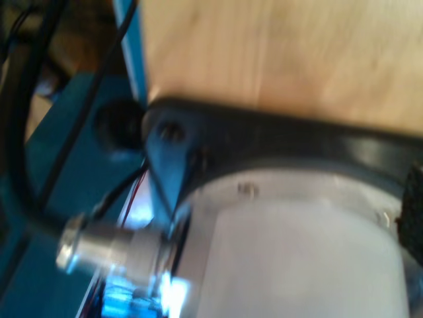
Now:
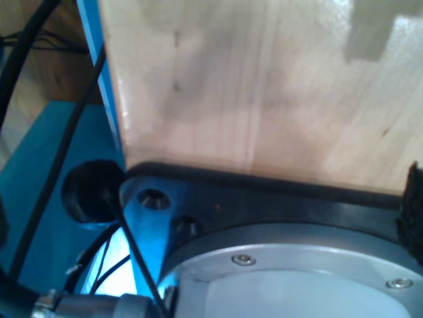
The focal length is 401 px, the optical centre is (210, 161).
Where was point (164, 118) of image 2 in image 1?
[183, 51]
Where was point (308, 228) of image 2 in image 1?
[306, 157]
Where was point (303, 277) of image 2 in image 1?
[300, 202]
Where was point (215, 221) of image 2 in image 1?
[224, 153]
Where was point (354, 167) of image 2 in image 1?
[348, 100]
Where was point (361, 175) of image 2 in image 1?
[355, 108]
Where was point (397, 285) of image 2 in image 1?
[387, 216]
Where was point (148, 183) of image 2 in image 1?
[167, 113]
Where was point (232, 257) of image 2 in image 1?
[239, 185]
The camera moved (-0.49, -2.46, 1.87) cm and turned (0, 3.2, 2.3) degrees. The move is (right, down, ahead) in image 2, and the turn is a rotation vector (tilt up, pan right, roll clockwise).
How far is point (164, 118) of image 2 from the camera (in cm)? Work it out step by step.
Same point in image 1: (183, 51)
Lens distortion: small
With the camera's turn undone = (183, 51) rotated by (0, -3.2, -2.3) degrees = (156, 52)
Parallax in y = 52 - 118 = -66 px
Pixels from centre = 52 - 161 = -109 px
Depth = (focal length * move down - pixels from centre * move ahead) / parallax = (401 * (-2.46) - (-109) * 1.87) / (-66) = (-986.46 - (-203.83)) / (-66) = -782.63 / (-66) = 11.9 cm
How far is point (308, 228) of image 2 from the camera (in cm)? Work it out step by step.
Same point in image 1: (306, 157)
Lens distortion: small
With the camera's turn undone = (306, 157) rotated by (0, -3.2, -2.3) degrees = (282, 154)
Parallax in y = 154 - 228 = -74 px
Pixels from centre = 154 - 161 = -7 px
Depth = (focal length * move down - pixels from centre * move ahead) / parallax = (401 * (-2.46) - (-7) * 1.87) / (-74) = (-986.46 - (-13.09)) / (-74) = -973.37 / (-74) = 13.2 cm
